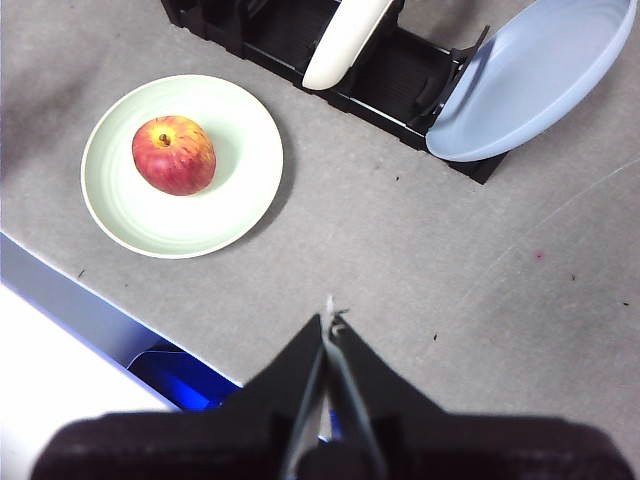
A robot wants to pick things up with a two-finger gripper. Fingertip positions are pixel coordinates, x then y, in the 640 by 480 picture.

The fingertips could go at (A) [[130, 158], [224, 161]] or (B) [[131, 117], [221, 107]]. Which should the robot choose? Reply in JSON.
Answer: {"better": "A", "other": "misses"}

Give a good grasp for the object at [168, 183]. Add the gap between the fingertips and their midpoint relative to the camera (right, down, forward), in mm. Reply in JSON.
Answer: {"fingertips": [[136, 184], [218, 134]], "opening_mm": 90, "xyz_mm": [-143, -76, 431]}

